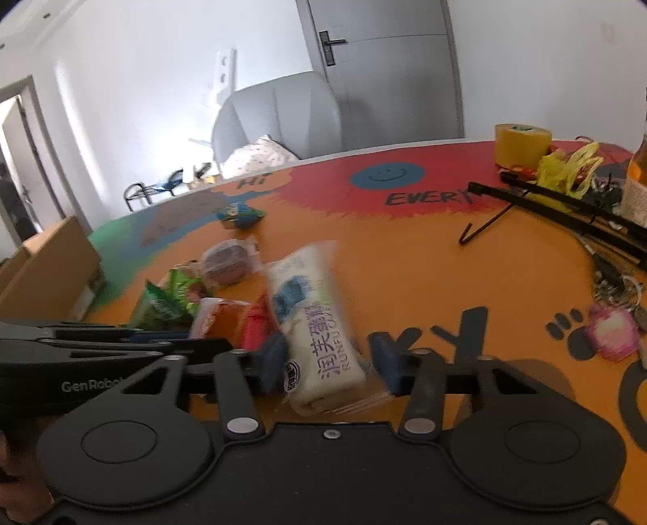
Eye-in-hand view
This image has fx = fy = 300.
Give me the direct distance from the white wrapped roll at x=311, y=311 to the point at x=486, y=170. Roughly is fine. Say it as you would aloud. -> twelve inches
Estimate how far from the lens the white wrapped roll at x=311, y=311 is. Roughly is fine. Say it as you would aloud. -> six inches
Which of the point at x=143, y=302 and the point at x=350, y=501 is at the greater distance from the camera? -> the point at x=143, y=302
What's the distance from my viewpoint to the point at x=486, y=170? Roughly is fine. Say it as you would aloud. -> thirteen inches
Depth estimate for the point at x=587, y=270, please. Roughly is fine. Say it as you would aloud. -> seven inches
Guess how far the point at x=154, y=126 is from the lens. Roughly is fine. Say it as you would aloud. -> seventy-one inches
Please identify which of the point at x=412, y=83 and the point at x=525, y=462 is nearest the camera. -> the point at x=525, y=462
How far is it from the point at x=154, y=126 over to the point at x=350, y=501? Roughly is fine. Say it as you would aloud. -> ninety-seven inches
